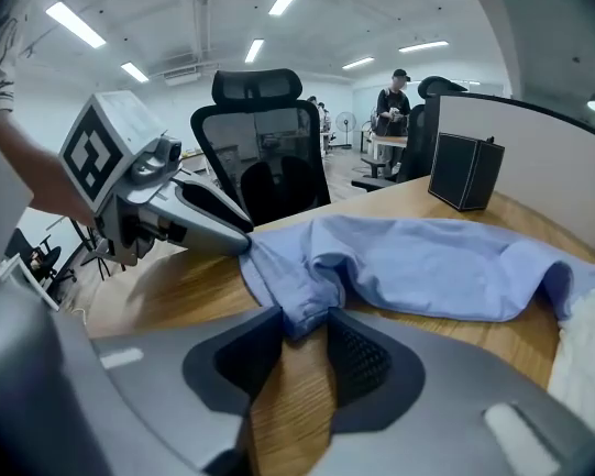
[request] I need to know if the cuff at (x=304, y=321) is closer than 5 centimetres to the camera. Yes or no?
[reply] No.
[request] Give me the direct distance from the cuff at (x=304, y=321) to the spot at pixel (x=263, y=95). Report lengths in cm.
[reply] 75.4 centimetres.
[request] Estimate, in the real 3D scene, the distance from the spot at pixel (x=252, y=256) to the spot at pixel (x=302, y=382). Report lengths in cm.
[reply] 11.6 centimetres.
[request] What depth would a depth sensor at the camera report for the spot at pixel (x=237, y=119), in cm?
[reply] 51.6 centimetres.
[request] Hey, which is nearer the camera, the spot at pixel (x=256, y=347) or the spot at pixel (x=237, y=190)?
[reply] The spot at pixel (x=256, y=347).
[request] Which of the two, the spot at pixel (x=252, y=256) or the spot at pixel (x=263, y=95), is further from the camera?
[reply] The spot at pixel (x=263, y=95).
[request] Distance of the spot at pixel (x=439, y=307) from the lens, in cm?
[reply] 10.2 centimetres.
